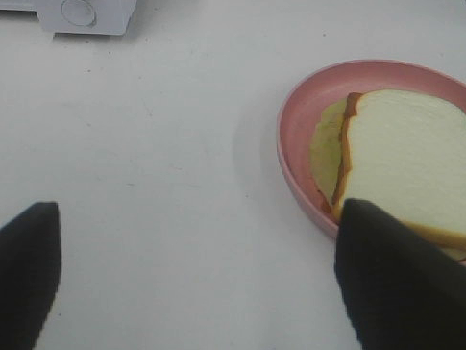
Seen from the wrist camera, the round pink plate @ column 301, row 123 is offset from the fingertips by 0.10 m to the right.
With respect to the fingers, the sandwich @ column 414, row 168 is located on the right.
